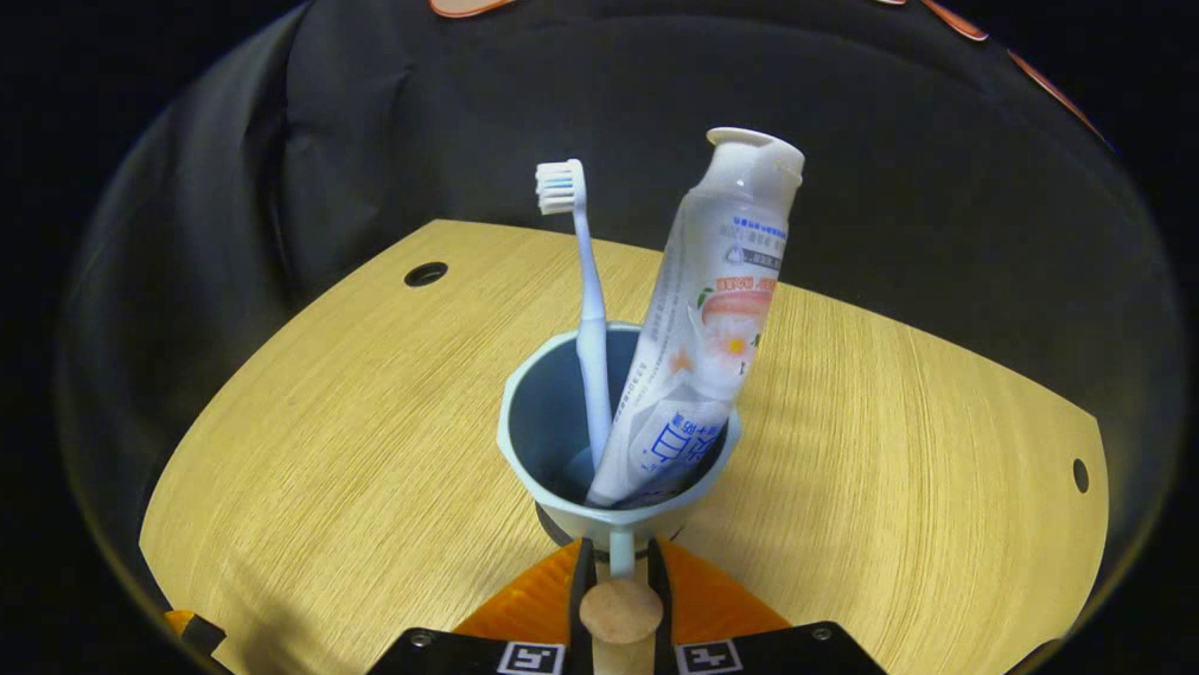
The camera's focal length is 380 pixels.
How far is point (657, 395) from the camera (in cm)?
11.3
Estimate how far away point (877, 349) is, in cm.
29.5
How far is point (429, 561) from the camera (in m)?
0.185
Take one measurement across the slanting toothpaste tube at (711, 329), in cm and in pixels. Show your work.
Physical span ≈ 3.3 cm
Opposite edges: (648, 310), (757, 344)
Span in the image = sqrt((757 - 648)^2 + (344 - 310)^2) = 114 px
